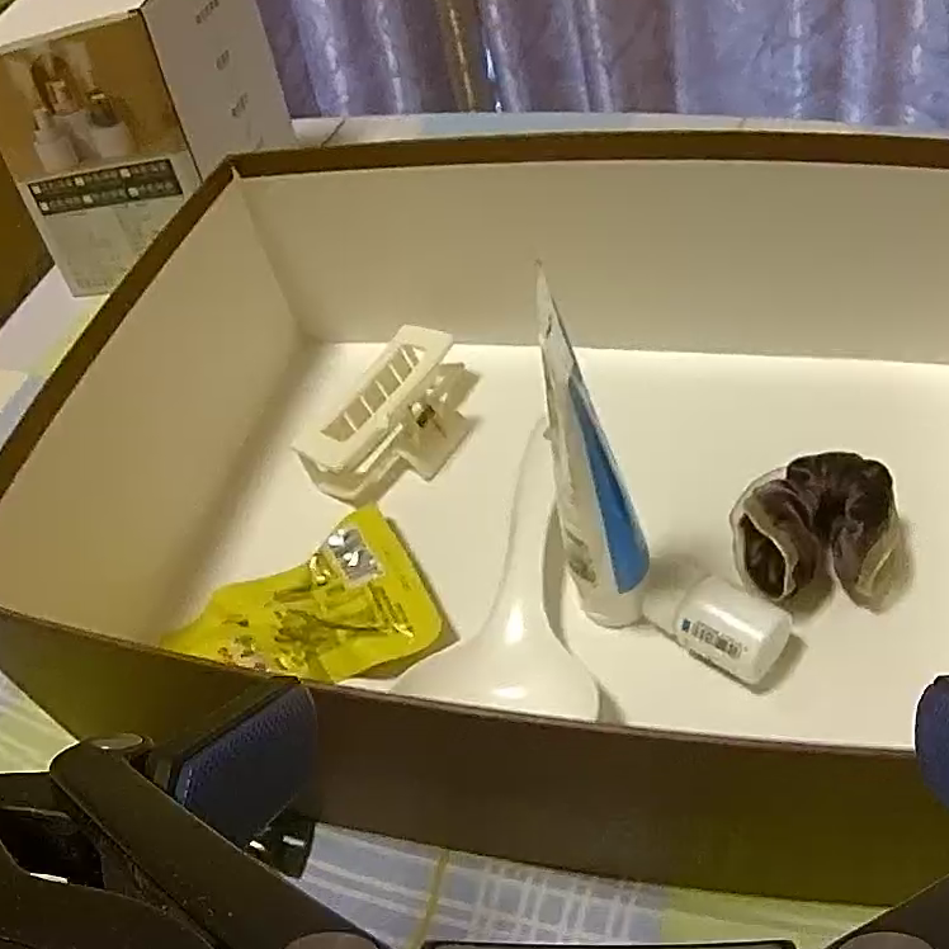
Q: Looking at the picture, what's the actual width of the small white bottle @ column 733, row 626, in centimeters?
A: 2.8 centimeters wide.
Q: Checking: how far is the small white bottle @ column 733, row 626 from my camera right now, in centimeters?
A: Roughly 31.2 centimeters from the viewpoint.
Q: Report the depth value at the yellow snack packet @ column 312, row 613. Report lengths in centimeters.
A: Somewhere near 34.2 centimeters.
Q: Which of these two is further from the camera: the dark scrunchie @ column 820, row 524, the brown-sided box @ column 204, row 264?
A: The farther one is the brown-sided box.
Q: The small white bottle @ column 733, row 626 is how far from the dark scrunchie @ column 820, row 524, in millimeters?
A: About 54 millimeters.
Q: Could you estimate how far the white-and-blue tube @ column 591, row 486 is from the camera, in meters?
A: 0.279 meters, roughly.
